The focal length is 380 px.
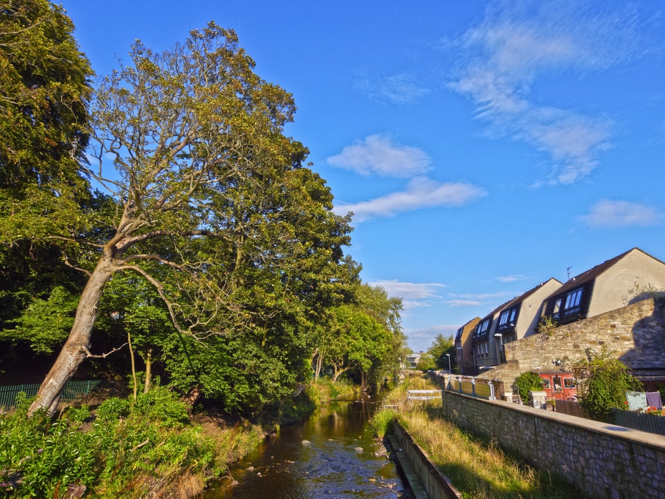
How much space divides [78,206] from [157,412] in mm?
8101

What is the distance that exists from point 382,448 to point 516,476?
11.2 m

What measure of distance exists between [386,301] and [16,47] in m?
46.6

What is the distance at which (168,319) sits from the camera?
1512 cm

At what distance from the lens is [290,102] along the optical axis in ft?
57.5

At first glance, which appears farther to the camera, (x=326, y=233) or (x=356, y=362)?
(x=356, y=362)

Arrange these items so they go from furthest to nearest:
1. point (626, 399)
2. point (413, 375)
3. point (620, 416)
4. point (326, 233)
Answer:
point (413, 375) > point (326, 233) > point (626, 399) > point (620, 416)

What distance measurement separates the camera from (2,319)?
15906mm

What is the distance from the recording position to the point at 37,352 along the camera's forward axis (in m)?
14.8

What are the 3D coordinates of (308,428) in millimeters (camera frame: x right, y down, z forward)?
(-1467, 11135, 23609)

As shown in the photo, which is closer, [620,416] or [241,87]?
[620,416]

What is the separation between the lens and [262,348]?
703 inches

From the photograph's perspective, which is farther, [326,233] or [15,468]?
[326,233]

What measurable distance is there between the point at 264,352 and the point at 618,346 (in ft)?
63.6

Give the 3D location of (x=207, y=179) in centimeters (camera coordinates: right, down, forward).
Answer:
(-452, -252, 1379)

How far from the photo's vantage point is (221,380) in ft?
51.7

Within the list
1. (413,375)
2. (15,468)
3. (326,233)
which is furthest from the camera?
(413,375)

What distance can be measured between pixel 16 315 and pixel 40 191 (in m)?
6.52

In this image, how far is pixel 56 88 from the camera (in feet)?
44.8

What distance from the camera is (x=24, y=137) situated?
569 inches

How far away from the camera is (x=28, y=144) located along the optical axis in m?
14.5

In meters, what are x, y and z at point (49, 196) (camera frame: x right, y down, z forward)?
(-9.81, -1.83, 13.18)

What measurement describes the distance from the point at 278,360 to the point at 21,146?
13.4 m
